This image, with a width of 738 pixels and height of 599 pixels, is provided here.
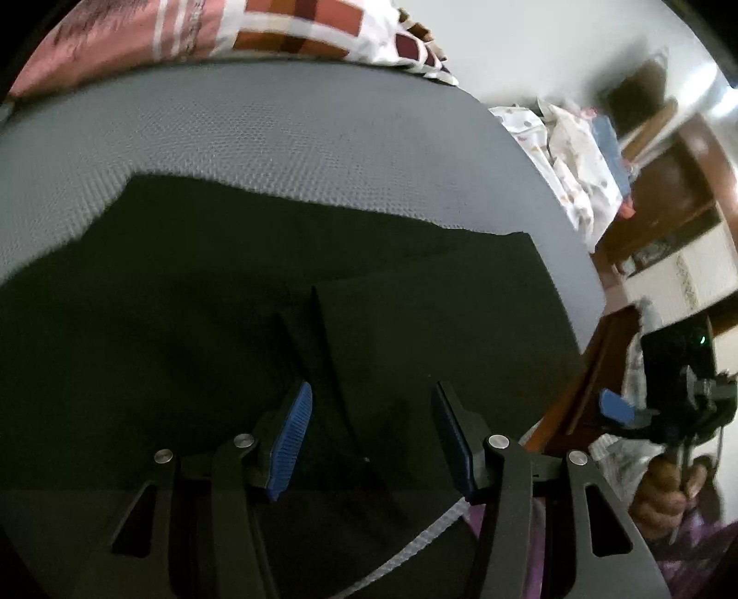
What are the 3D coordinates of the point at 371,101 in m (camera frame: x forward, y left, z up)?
(0.247, -0.004, 0.229)

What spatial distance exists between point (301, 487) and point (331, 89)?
1.079 ft

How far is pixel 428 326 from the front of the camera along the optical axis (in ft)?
0.496

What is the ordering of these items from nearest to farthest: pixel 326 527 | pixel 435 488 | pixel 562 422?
pixel 326 527 < pixel 435 488 < pixel 562 422

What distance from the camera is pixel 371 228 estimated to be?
0.532 ft

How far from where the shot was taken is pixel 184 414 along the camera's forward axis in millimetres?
90

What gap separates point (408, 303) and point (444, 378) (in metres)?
0.045

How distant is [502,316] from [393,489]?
132mm

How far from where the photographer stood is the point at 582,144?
22.77 inches

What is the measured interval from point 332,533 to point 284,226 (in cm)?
15.1

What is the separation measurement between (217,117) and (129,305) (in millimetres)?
154

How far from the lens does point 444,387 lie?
0.347ft

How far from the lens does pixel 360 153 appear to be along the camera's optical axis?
20.0 centimetres

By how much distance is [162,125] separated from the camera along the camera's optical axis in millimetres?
128

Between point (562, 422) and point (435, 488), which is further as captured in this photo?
point (562, 422)

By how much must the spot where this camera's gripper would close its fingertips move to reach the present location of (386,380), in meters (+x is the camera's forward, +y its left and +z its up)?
(-0.001, -0.009, 0.003)

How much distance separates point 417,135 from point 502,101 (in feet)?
2.452

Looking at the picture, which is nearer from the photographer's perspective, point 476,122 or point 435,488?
point 435,488

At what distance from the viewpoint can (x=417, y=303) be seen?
0.153 meters

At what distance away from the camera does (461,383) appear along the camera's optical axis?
5.84 inches

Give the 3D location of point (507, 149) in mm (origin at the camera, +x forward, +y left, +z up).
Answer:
(399, -246, 290)

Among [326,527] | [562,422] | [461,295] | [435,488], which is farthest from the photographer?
[562,422]

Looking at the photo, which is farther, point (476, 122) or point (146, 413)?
point (476, 122)

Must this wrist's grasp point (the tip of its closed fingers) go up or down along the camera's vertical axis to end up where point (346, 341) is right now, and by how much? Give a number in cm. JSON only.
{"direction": "up", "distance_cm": 2.1}

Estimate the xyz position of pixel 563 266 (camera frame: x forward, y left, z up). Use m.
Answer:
(0.318, -0.266, 0.063)

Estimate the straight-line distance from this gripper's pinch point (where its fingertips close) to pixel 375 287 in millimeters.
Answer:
50

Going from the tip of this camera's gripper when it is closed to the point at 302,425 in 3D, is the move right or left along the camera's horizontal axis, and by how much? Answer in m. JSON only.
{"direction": "left", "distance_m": 0.024}
